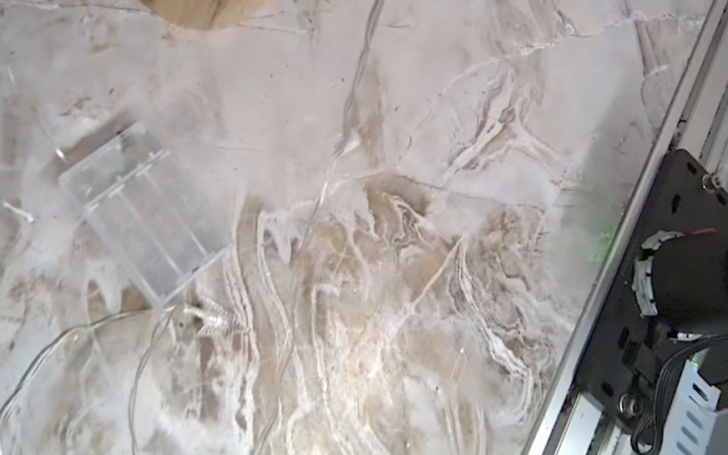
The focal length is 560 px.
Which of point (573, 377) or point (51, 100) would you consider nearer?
point (51, 100)

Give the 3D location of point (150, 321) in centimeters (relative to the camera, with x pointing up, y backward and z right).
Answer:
(-4.4, -27.5, -10.9)

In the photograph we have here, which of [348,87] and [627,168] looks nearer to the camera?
[348,87]

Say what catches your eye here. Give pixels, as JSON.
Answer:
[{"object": "clear battery box", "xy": [144, 211]}]

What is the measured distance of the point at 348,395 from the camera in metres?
0.317

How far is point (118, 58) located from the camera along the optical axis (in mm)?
285

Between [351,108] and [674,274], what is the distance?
0.230 metres

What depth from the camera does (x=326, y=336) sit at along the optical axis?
31.6 centimetres

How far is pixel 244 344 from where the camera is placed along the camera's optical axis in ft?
0.968

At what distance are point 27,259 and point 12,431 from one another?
7.3cm

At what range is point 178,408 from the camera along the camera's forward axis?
0.276 m

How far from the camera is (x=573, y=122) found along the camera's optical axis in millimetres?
428

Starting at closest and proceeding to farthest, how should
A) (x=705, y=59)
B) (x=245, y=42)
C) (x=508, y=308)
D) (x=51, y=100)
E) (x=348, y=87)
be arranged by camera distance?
(x=51, y=100)
(x=245, y=42)
(x=348, y=87)
(x=508, y=308)
(x=705, y=59)

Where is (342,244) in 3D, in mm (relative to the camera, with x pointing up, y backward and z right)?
(-9, -329, -15)

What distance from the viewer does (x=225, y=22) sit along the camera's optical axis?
31.1cm

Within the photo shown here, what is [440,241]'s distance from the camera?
0.360m

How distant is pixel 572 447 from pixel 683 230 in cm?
17.6

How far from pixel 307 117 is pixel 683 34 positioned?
35.4 cm
